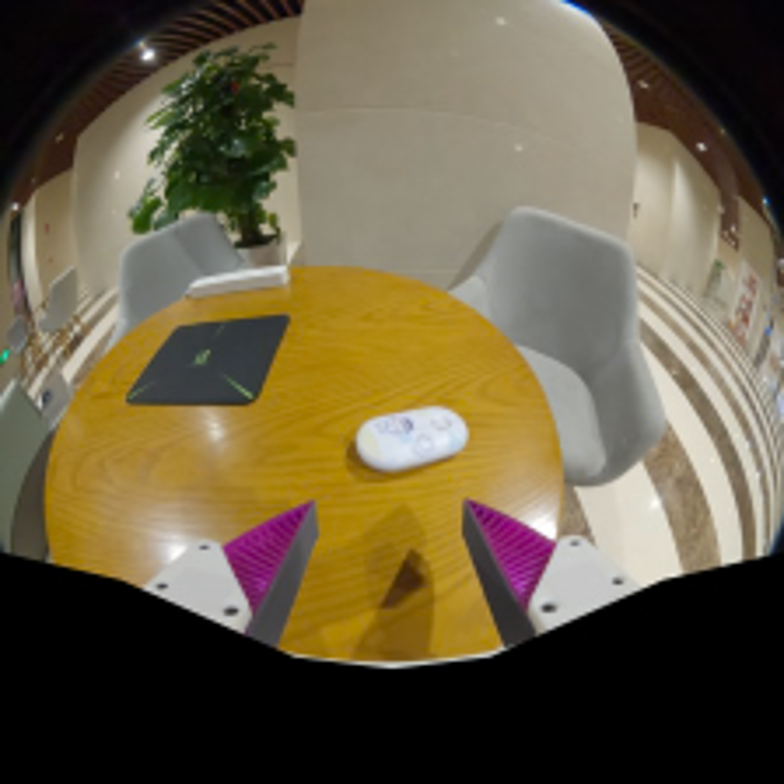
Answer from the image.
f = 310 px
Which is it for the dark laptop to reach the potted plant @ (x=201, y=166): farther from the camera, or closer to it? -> farther
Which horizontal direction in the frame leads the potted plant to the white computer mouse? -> right
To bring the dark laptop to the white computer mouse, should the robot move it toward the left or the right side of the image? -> right
